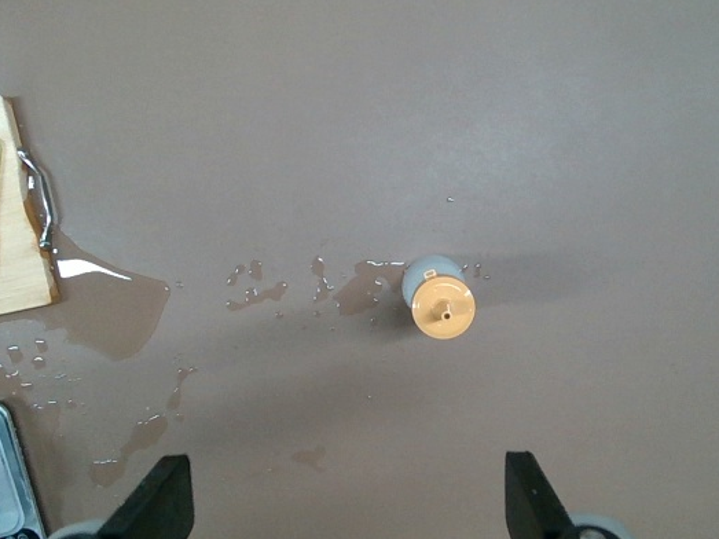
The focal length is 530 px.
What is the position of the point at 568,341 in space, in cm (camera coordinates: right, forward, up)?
(23.8, 59.4, -8.2)

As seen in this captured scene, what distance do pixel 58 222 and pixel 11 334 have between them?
0.484 ft

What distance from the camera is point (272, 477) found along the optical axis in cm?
63.5

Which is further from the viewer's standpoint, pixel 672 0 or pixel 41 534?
pixel 41 534

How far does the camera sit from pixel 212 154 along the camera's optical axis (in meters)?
0.61

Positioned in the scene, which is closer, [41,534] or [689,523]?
[689,523]

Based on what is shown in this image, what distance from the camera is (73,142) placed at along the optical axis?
0.62 metres

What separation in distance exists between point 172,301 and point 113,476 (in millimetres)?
227

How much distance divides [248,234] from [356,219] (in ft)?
0.41

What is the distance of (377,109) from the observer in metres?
0.59

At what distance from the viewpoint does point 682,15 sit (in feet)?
1.81

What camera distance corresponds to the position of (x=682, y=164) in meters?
0.57

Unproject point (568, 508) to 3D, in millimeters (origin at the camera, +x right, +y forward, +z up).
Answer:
(245, 610, -280)

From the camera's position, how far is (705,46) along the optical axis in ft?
1.81

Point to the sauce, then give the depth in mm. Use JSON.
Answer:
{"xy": [439, 299], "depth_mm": 440}

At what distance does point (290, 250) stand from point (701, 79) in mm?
491

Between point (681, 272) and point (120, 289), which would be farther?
point (120, 289)

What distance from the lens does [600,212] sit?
1.897ft
